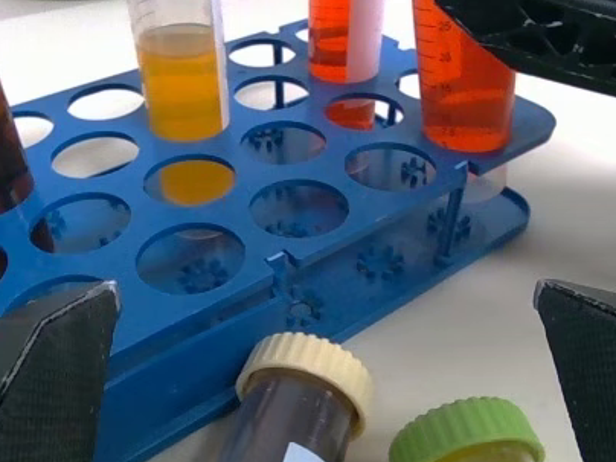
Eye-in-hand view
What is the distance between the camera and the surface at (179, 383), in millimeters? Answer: Roughly 154 millimeters.
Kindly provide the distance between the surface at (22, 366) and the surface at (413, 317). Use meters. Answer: roughly 0.152 meters
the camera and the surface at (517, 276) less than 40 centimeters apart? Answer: Yes
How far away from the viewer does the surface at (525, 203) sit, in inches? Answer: 9.5 inches.
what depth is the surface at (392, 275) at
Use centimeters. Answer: Close to 20.5 centimeters.
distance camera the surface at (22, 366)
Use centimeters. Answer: It's roughly 6.6 centimeters from the lens.
